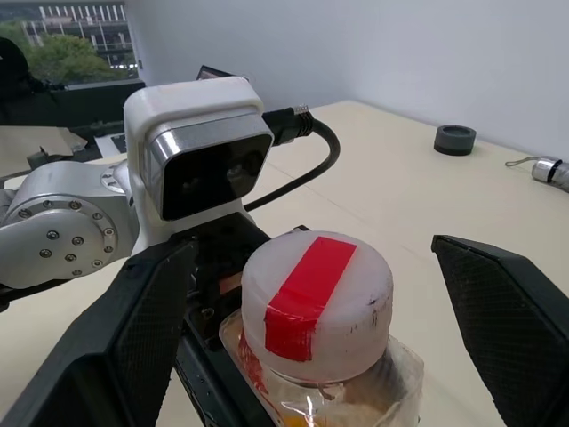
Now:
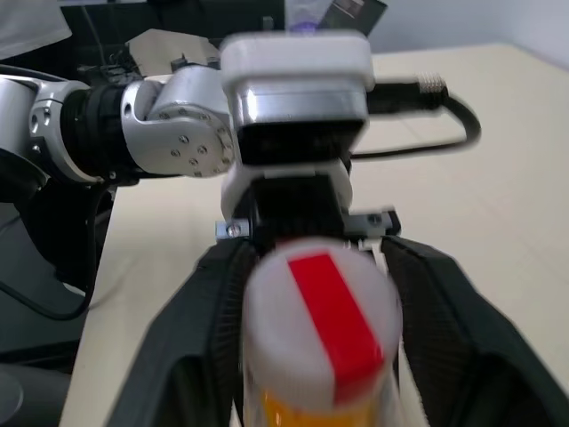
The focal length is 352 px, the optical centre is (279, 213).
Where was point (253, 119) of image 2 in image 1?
moved
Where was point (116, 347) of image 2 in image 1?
out of view
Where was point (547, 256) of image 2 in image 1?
hidden
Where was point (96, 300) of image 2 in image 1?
out of view
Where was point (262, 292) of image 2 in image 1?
moved
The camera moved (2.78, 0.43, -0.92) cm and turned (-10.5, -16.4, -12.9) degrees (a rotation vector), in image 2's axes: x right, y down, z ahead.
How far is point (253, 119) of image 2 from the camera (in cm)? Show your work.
Match in image 1: it moved, so can't triangulate
Depth ≈ 9.6 cm
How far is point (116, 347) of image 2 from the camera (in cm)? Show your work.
Match in image 1: out of view, so can't triangulate
Depth ≈ 26.3 cm
